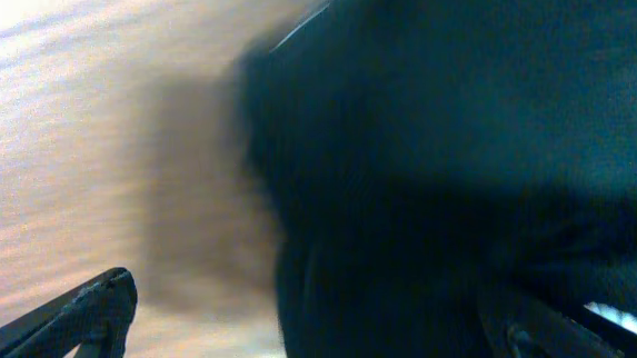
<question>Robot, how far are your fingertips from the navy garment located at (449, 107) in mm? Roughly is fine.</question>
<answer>approx. 71 mm</answer>
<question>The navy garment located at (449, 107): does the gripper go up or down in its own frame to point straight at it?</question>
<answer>up</answer>
